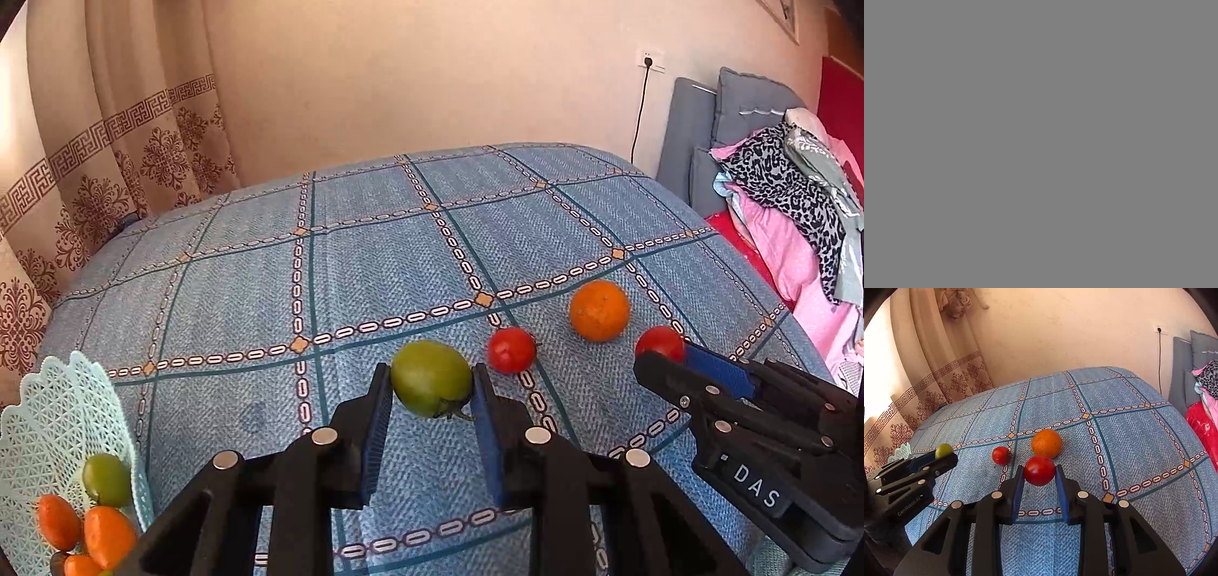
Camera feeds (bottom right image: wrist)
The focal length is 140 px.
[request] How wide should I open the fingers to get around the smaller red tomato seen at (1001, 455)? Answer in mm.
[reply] I'd say 29 mm.
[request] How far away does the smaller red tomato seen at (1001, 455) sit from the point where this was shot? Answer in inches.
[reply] 6.9 in or so.
